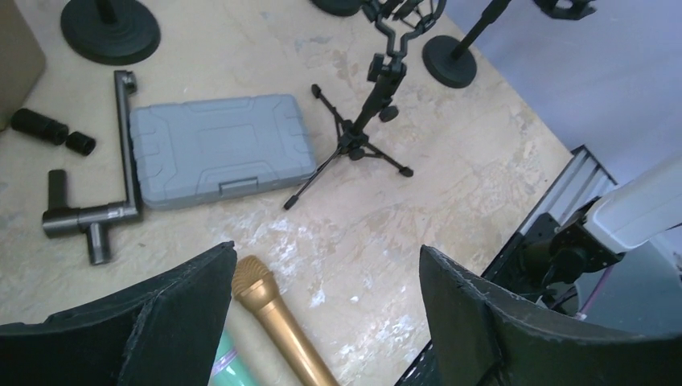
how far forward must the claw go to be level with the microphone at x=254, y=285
9.0 centimetres
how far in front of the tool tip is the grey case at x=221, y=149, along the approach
22.4 centimetres
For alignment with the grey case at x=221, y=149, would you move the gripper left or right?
left
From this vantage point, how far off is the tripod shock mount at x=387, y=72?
32.5 centimetres
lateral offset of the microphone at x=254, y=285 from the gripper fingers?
left 8.7 centimetres
